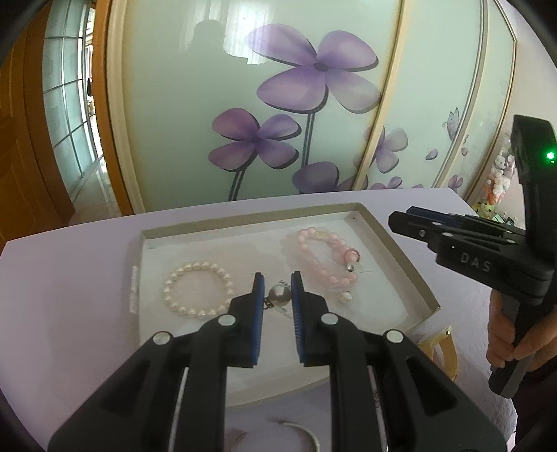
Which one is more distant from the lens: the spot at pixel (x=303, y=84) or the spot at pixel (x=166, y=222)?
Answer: spot at pixel (x=303, y=84)
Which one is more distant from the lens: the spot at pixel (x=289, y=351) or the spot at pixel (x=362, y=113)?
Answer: spot at pixel (x=362, y=113)
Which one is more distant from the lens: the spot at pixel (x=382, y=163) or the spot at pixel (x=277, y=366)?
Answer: spot at pixel (x=382, y=163)
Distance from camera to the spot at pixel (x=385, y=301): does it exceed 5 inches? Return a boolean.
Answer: true
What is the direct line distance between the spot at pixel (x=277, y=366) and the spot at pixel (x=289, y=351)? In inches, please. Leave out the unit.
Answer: 0.7
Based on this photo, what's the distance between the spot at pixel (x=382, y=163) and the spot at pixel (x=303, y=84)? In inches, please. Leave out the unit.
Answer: 21.7
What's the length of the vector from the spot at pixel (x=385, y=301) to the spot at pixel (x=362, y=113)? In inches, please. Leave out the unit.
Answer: 25.3
